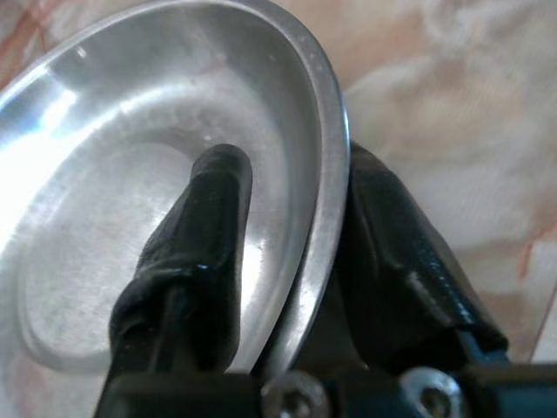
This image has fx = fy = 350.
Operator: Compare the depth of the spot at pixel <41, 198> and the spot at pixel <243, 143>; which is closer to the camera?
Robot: spot at pixel <243, 143>
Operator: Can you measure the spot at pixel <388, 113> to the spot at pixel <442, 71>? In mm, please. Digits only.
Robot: 24
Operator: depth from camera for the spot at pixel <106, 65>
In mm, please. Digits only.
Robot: 165
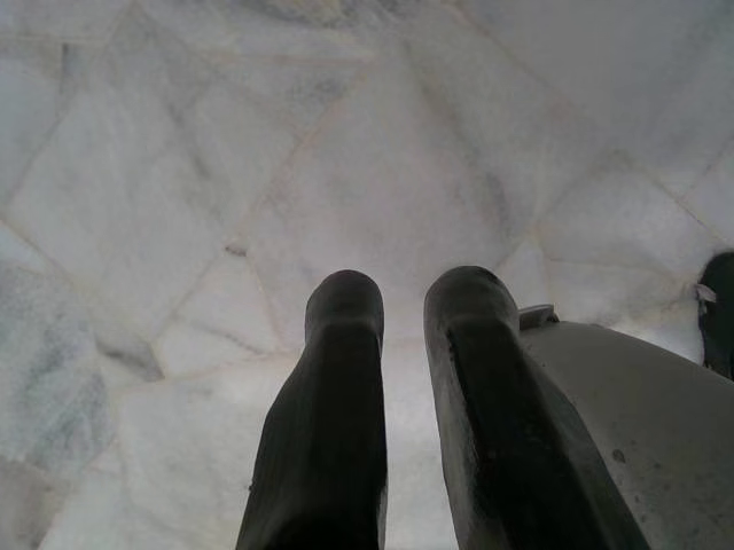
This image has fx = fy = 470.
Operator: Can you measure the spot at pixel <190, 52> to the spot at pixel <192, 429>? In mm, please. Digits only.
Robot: 524
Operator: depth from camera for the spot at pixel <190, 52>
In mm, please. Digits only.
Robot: 605
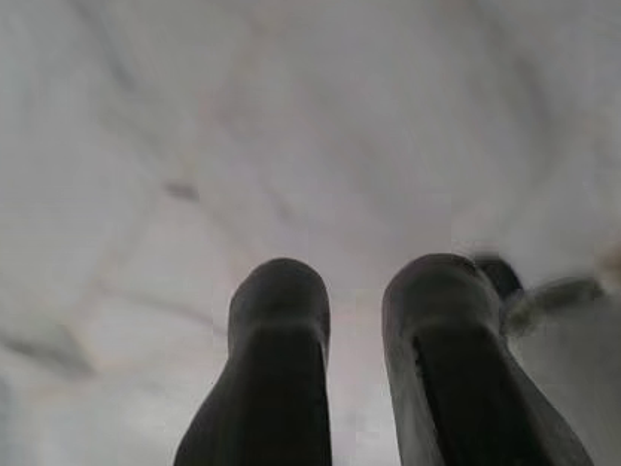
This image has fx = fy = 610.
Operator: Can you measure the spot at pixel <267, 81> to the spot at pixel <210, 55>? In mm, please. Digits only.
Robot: 61
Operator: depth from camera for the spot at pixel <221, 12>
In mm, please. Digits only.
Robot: 587
